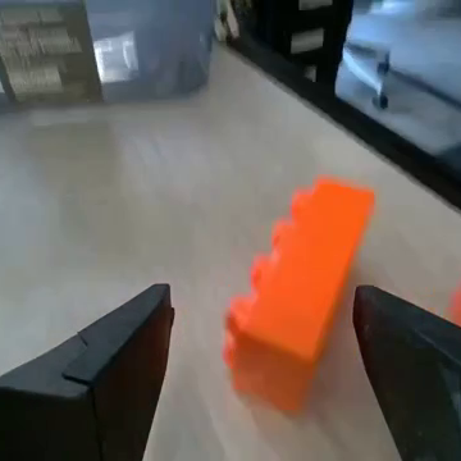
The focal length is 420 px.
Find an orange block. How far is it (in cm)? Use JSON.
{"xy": [279, 319], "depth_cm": 9.3}
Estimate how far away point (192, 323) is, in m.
0.131
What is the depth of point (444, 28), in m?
2.488
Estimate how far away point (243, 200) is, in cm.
17.1
